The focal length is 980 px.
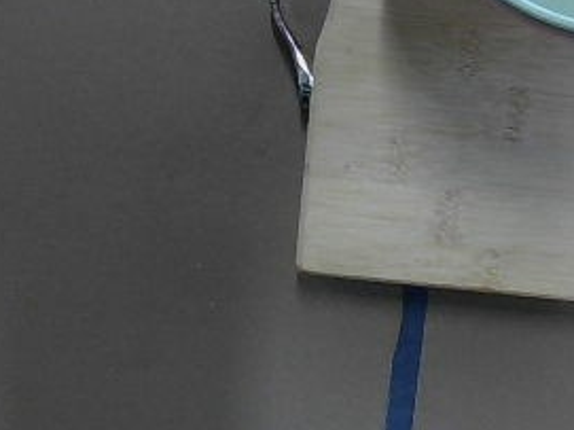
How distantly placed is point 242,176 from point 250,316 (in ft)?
0.164

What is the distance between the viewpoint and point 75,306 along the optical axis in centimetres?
36.2

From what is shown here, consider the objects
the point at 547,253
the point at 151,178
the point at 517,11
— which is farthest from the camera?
the point at 151,178

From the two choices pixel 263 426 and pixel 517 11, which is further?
pixel 263 426

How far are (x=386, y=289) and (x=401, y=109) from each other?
2.54 inches

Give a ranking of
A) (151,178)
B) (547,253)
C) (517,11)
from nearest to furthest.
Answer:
(517,11) → (547,253) → (151,178)

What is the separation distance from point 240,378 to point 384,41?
0.427ft

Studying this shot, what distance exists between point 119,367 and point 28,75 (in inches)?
4.29

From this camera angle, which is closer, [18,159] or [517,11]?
[517,11]

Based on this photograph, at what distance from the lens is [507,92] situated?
1.095 feet

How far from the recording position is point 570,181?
0.333m

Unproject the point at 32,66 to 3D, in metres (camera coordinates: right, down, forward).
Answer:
(-0.089, -0.053, 0.361)

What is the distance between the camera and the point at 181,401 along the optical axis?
359 mm

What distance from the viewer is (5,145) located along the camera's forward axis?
363 millimetres

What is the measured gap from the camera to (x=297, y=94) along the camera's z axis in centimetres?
35.1

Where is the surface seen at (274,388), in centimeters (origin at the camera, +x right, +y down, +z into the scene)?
(-0.4, 6.2, 35.5)

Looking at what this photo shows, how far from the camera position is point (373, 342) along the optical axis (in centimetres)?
35.1

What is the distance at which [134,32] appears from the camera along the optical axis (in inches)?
14.05

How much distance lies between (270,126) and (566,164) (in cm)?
10.6

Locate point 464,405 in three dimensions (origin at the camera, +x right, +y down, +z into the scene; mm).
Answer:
(64, 69, 348)

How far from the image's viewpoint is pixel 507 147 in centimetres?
33.5

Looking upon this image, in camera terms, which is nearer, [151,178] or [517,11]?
[517,11]

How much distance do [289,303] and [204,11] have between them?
0.109 metres
